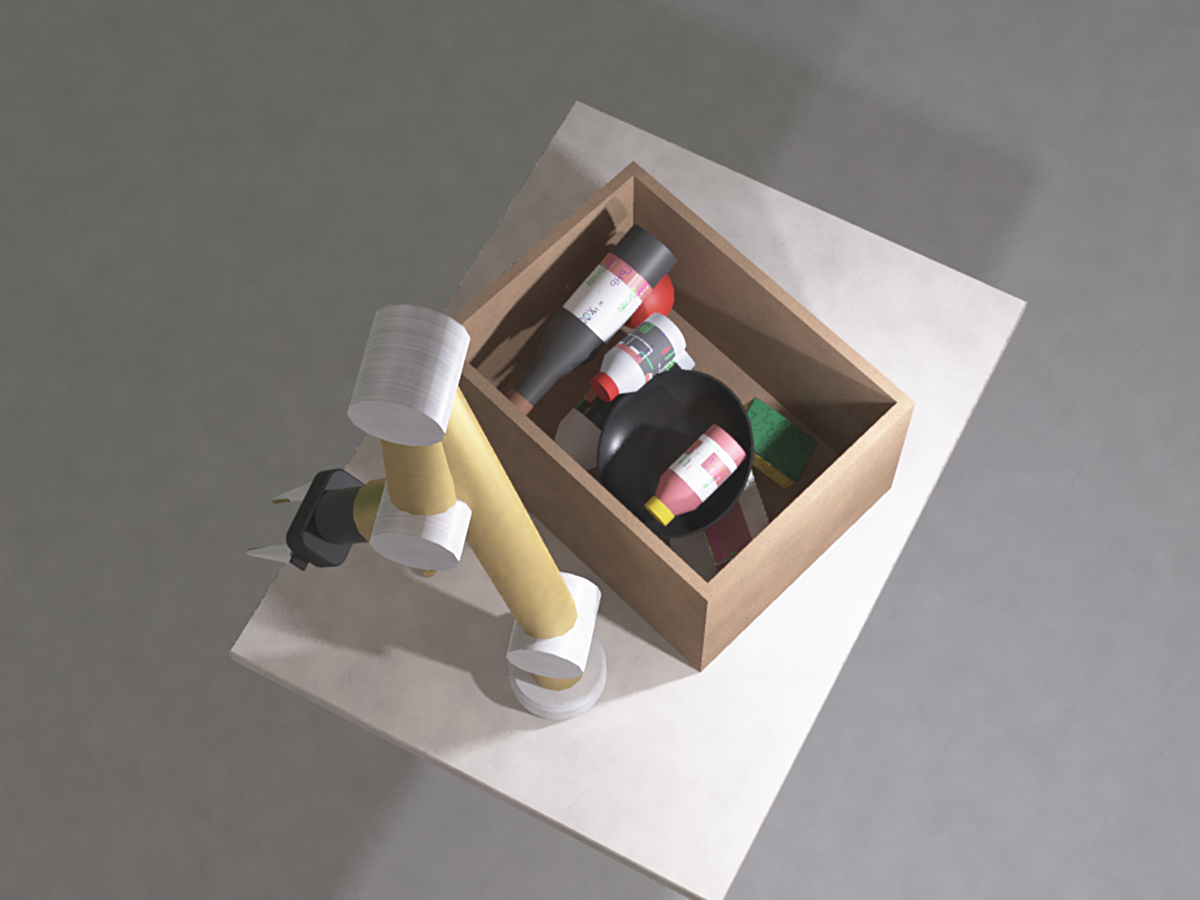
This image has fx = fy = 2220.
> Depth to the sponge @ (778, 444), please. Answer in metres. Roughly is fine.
2.4m
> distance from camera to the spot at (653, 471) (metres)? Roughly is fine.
2.3m
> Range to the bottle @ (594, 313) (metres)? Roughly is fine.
2.3m
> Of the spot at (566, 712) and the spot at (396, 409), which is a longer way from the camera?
the spot at (566, 712)
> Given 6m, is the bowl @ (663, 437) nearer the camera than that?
yes
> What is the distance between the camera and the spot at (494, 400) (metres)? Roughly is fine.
2.2m
